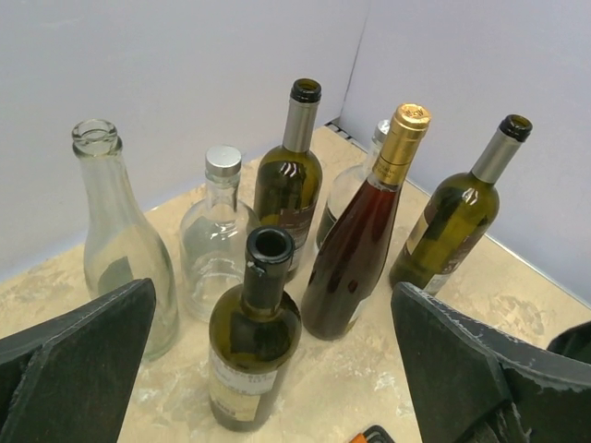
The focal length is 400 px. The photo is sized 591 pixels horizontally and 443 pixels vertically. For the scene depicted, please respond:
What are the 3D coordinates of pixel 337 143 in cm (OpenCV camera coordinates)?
(8.6, -16.0, 82.0)

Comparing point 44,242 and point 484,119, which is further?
point 484,119

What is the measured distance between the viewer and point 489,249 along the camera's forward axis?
2.246 ft

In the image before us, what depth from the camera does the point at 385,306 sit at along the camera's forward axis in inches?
22.52

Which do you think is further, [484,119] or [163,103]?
[484,119]

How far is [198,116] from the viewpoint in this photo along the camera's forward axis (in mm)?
598

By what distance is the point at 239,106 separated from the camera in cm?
65.1

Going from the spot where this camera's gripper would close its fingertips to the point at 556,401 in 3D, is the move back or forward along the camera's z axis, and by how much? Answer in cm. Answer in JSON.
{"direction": "back", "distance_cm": 9.1}

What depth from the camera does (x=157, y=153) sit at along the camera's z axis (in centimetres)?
58.5

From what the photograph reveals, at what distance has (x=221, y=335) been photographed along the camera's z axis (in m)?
0.299

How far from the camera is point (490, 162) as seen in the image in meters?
0.417

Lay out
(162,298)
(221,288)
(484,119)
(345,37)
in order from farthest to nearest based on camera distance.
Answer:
1. (345,37)
2. (484,119)
3. (221,288)
4. (162,298)

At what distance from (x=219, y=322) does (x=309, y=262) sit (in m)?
0.310

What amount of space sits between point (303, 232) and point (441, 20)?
0.441 m

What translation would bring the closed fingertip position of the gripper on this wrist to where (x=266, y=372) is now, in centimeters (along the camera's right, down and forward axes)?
(-1.4, 9.0, 15.5)

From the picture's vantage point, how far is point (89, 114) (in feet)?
1.546

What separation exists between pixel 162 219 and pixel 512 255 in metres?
0.585

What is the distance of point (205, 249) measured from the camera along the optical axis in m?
0.419

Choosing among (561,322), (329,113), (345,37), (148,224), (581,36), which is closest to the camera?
(148,224)

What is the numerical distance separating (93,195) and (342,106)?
2.217 ft

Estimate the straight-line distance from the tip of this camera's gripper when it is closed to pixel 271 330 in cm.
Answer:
15.8

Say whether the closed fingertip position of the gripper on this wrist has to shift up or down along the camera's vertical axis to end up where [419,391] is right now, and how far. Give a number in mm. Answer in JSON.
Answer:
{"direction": "down", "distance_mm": 25}

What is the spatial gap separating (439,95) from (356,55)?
19.4cm

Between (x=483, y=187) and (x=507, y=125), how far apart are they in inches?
2.93

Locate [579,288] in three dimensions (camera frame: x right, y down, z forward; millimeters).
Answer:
(483, 114, 675)

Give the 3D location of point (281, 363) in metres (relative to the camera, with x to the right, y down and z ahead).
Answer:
(-0.011, 0.111, 0.310)

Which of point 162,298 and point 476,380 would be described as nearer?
point 476,380
